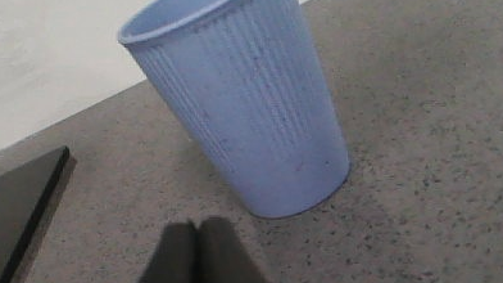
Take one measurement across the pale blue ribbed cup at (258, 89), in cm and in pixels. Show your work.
True size ≈ 6.3 cm
Edge pixels: (185, 126), (317, 60)
Size in pixels = √((317 - 185)² + (126 - 60)²) = 148 px
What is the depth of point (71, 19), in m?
0.59
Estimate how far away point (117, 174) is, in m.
0.43
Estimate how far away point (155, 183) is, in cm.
38.5
